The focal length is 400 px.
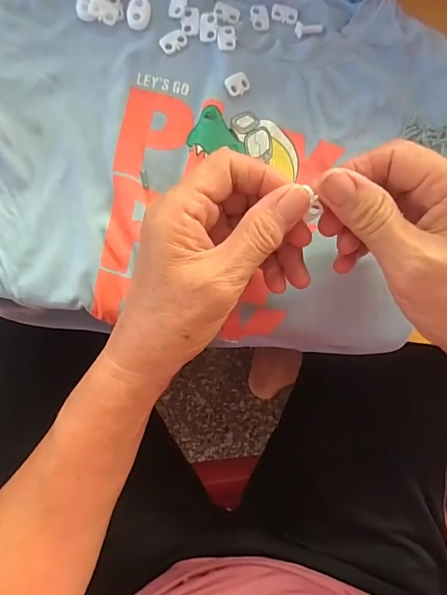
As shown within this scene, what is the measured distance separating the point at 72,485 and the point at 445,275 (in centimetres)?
21.6

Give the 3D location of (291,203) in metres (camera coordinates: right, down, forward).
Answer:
(0.034, -0.047, 0.198)

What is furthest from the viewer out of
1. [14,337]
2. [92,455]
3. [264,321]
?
[14,337]

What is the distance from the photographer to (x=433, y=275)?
0.588 ft

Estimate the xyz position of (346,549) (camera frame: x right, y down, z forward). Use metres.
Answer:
(0.109, 0.224, 0.352)

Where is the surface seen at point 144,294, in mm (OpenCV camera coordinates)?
(-40, -2, 201)

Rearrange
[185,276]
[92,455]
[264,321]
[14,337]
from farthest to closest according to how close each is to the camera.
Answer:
1. [14,337]
2. [264,321]
3. [92,455]
4. [185,276]

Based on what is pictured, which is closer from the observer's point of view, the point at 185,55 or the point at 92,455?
the point at 92,455

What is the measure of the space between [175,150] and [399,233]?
158 mm

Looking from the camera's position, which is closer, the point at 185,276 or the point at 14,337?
the point at 185,276

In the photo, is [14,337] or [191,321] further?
[14,337]

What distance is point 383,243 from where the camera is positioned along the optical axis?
0.19 metres

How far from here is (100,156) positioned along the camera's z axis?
260 millimetres

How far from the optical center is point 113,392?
20.9 centimetres

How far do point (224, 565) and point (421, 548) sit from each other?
6.55 inches

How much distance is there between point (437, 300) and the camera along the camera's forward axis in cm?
18.2

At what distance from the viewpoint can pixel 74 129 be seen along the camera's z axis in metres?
0.26

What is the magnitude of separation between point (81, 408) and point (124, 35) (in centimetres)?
24.6

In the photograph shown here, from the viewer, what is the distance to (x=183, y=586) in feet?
1.03

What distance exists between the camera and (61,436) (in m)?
0.21

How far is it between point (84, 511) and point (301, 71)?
315 millimetres

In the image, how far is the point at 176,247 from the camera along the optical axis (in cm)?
19.2

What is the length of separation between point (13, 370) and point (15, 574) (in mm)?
176
